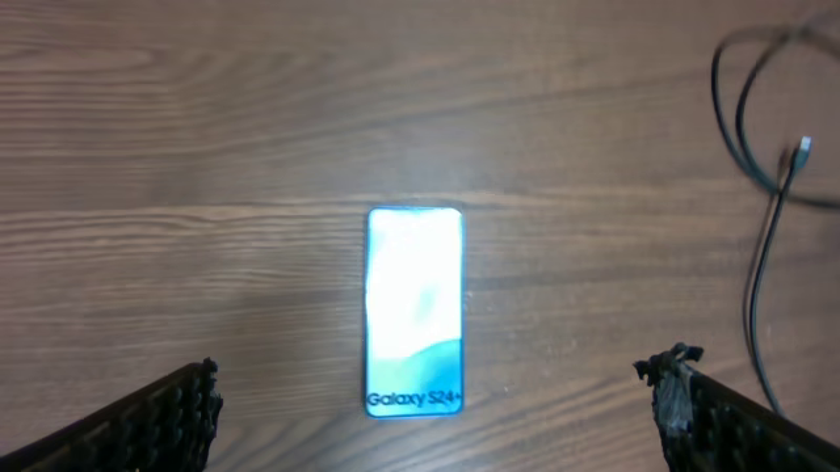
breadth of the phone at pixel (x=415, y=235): 7 cm
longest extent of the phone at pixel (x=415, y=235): 16 cm
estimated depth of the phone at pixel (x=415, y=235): 34 cm
